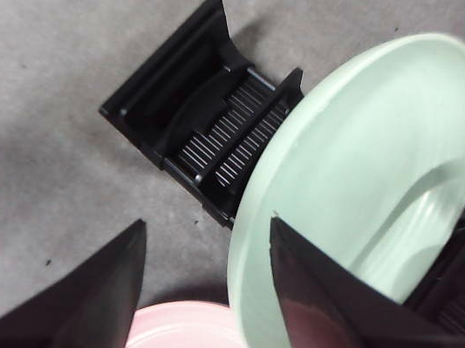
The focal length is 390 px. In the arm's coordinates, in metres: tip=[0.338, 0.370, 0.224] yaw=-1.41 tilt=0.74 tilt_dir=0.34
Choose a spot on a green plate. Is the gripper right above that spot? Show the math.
Green plate: at (368, 168)
Where the gripper would land: (224, 244)
Gap right in the picture ≈ 0.079 m
Gap up in the picture ≈ 0.049 m
Picture right, in the arm's axes = (cos(yaw), sin(yaw)) = (cos(-1.41), sin(-1.41)) = (0.160, -0.987)
Picture up, in the arm's axes = (-sin(yaw), cos(yaw)) = (0.987, 0.160)
Move = gap right × picture right + gap up × picture up = 0.079 × (0.160, -0.987) + 0.049 × (0.987, 0.160) = (0.061, -0.070) m
New position = tip + move = (0.338, 0.370) + (0.061, -0.070) = (0.399, 0.300) m
Distance to move = √(0.061² + (-0.070)²) = 0.093 m
Lined up (within 0.02 m)? 0.093 ≥ 0.02, so no
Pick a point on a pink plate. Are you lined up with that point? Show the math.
Pink plate: at (178, 324)
Where the gripper would land: (224, 244)
Gap right in the picture ≈ -0.044 m
Gap up in the picture ≈ -0.041 m
Picture right, in the arm's axes = (cos(yaw), sin(yaw)) = (cos(-1.41), sin(-1.41)) = (0.160, -0.987)
Picture up, in the arm's axes = (-sin(yaw), cos(yaw)) = (0.987, 0.160)
Move = gap right × picture right + gap up × picture up = -0.044 × (0.160, -0.987) + (-0.041) × (0.987, 0.160) = (-0.048, 0.037) m
New position = tip + move = (0.338, 0.370) + (-0.048, 0.037) = (0.290, 0.407) m
Distance to move = √((-0.048)² + 0.037²) = 0.061 m
Lined up (within 0.02 m)? 0.061 ≥ 0.02, so no
